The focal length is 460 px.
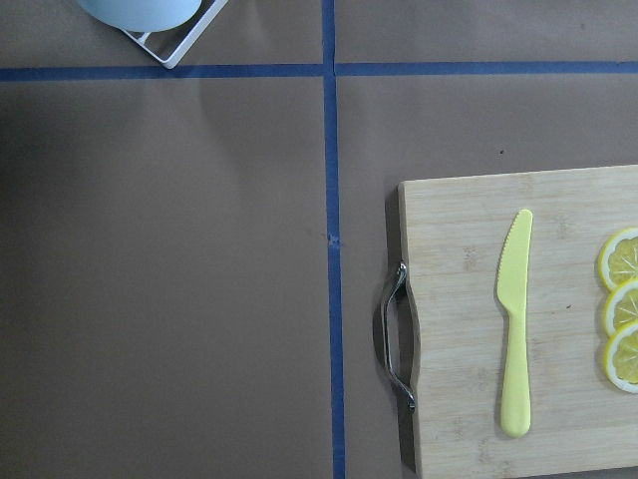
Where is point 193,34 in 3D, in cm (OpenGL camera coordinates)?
(-9.6, 15.9, -35.4)

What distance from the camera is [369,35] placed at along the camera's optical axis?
36.6 centimetres

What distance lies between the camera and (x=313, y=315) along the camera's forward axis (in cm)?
36.8

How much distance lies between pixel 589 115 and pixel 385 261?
0.669 feet

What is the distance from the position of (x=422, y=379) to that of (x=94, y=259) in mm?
271

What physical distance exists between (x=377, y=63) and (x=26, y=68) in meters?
0.27

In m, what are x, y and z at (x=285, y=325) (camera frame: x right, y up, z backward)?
(-0.027, -0.066, -0.367)

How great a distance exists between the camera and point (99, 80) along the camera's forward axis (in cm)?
35.7

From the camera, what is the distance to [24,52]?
35.5 centimetres

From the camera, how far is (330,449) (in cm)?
37.0

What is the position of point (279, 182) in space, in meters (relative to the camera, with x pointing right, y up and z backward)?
(-0.031, 0.047, -0.365)

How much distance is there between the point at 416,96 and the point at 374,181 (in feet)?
0.25

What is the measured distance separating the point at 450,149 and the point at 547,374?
0.19 m

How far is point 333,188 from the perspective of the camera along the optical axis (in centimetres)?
36.7

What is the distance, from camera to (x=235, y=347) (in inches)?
14.40

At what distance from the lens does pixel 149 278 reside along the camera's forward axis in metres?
0.36

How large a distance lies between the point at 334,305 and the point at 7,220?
0.26 m

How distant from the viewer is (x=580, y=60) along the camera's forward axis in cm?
37.3
